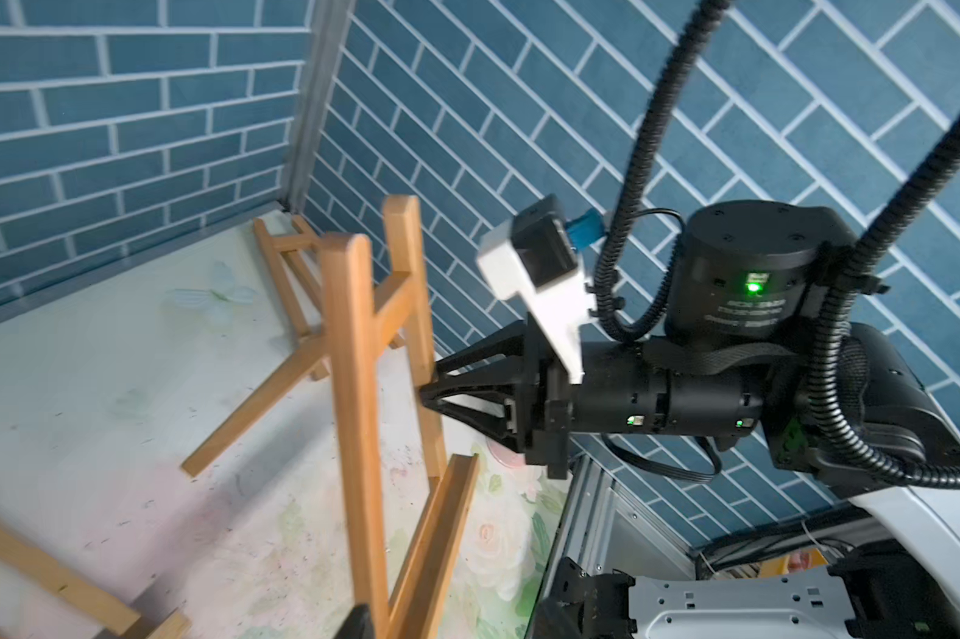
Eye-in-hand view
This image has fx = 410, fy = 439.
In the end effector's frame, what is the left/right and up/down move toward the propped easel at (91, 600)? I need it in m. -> 0.314 m to the left; 0.235 m down
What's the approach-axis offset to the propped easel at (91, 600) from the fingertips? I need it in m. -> About 0.172 m
